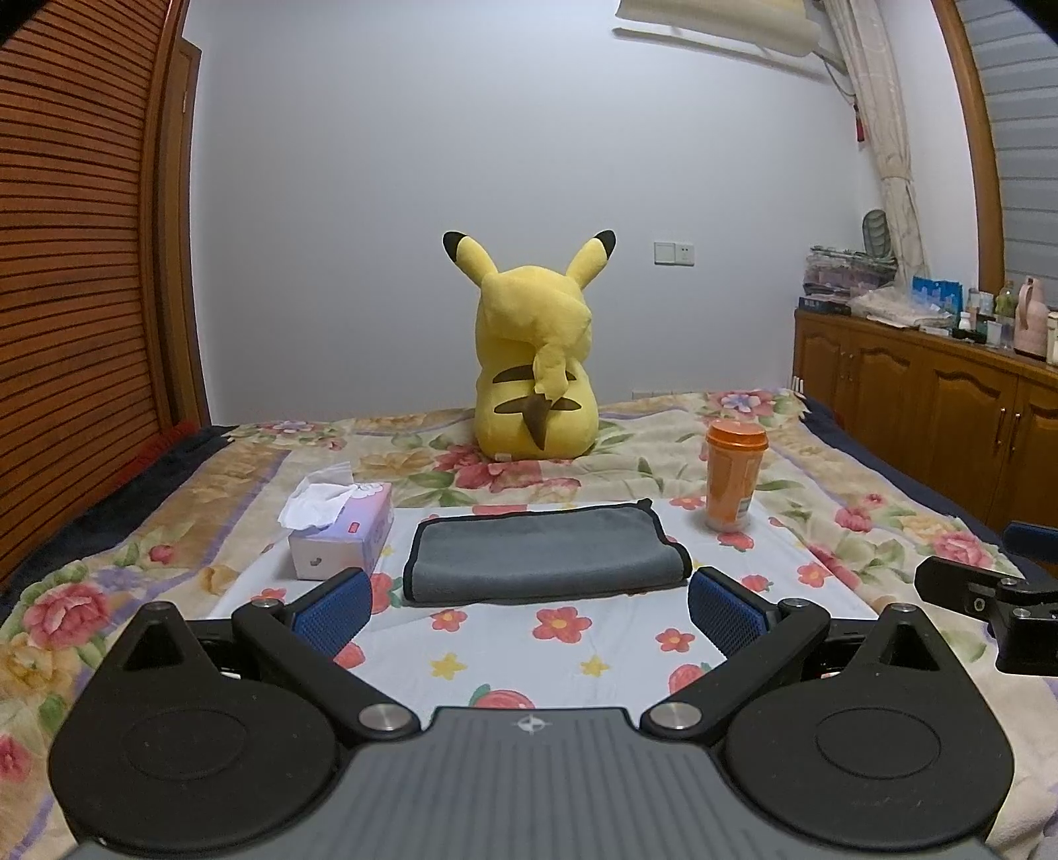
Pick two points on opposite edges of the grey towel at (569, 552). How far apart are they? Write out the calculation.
True size ~ 28.4 cm
Edges: (404, 566), (680, 544)
Size in pixels = sqrt((680 - 404)**2 + (566 - 544)**2) = 277 px
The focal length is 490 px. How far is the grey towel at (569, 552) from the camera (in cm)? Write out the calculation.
Distance from the camera = focal length * true size / size in pixels = 490 * 28.4 / 277 = 50.2 cm
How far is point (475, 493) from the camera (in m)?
0.746
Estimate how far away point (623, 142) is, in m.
1.536
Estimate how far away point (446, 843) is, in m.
0.037
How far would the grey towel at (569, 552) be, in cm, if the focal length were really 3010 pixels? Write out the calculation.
Distance from the camera = focal length * true size / size in pixels = 3010 * 28.4 / 277 = 308.6 cm
